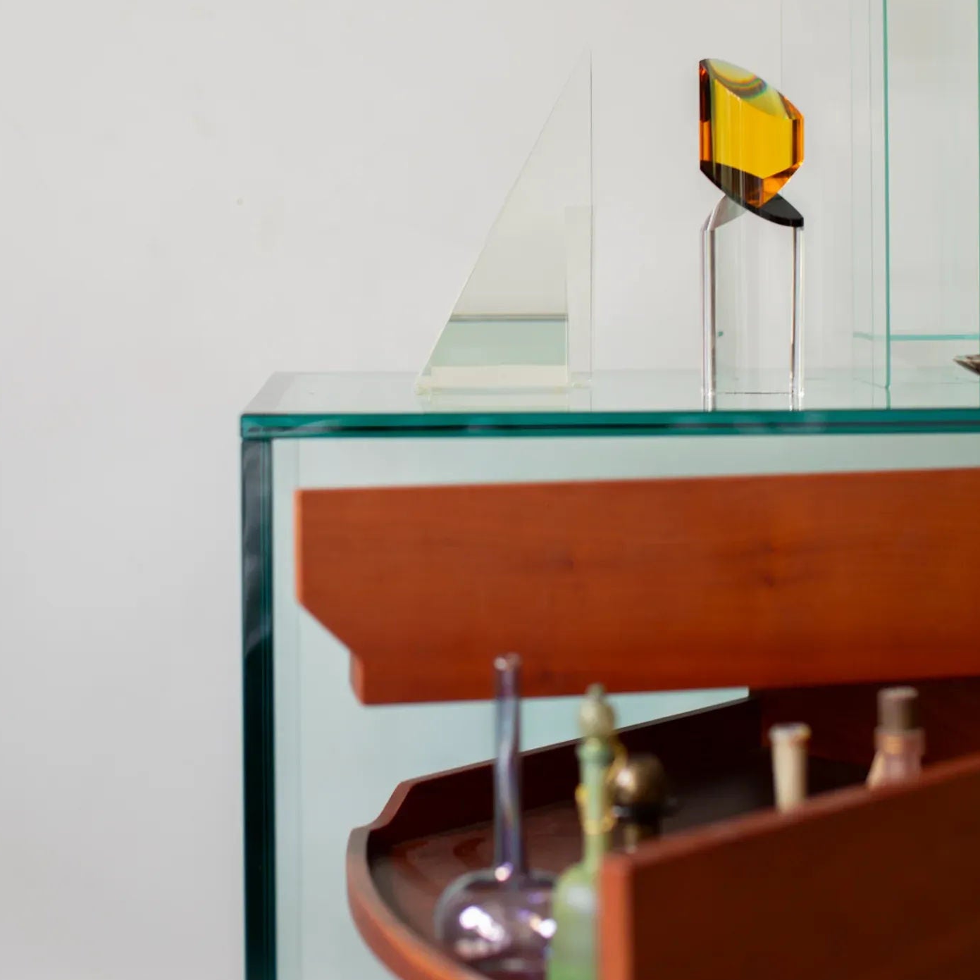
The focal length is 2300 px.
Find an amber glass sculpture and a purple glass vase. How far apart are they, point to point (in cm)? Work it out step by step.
Amber glass sculpture: pixel (749, 239), depth ~ 140.2 cm
Purple glass vase: pixel (502, 889), depth ~ 104.3 cm
Gap across the image ~ 33.3 cm
Depth gap = 140.2 - 104.3 = 35.9 cm
Straight-line distance = sqrt(gap across the image**2 + depth gap**2) = sqrt(33.3**2 + 35.9**2) = 49.0 cm
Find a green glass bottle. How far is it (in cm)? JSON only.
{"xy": [585, 871], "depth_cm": 98.9}
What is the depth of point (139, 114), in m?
1.566
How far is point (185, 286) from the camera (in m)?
1.564
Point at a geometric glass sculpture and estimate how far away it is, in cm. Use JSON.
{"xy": [925, 112], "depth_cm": 140.7}
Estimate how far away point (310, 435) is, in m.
1.126
